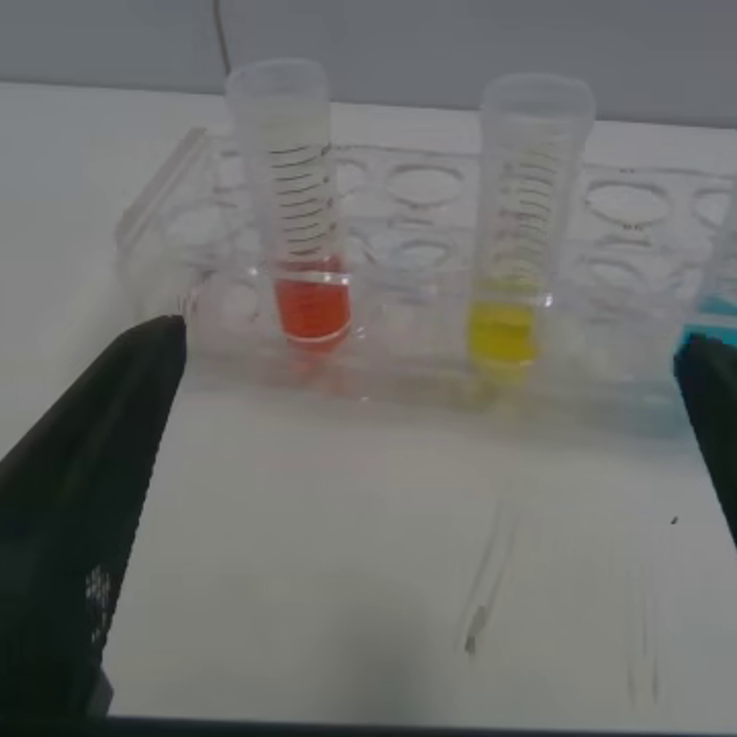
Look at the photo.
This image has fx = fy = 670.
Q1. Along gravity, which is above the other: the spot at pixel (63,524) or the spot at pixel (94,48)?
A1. The spot at pixel (63,524)

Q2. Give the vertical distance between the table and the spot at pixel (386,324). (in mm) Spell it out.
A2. Twenty-six millimetres

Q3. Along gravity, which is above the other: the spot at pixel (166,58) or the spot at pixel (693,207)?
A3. The spot at pixel (166,58)

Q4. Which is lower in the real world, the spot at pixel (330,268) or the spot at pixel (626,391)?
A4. The spot at pixel (626,391)

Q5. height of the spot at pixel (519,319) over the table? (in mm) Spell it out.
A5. Forty-seven millimetres

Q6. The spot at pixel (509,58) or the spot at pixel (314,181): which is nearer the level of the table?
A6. The spot at pixel (509,58)

